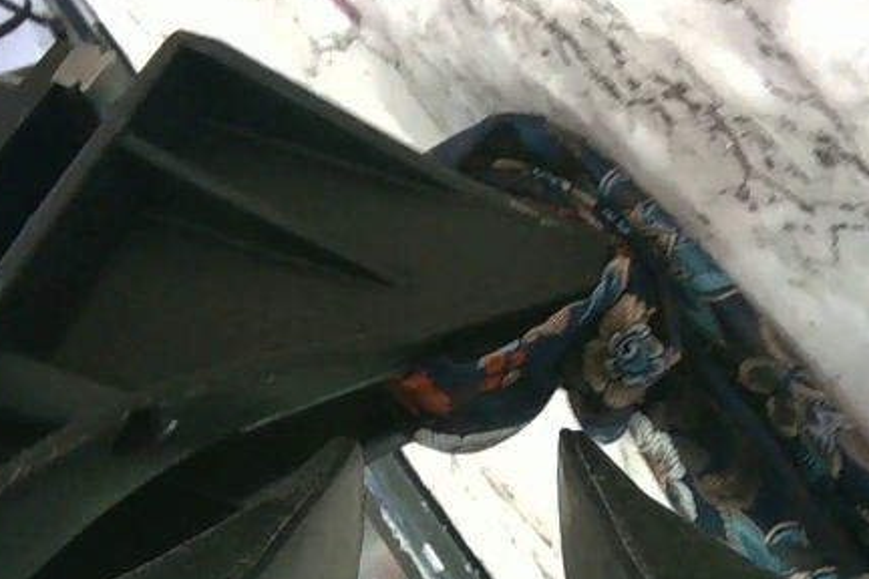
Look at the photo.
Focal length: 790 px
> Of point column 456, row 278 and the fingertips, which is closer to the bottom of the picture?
the fingertips
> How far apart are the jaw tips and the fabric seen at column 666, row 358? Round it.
4 cm
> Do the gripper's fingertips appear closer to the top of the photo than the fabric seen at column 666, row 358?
no
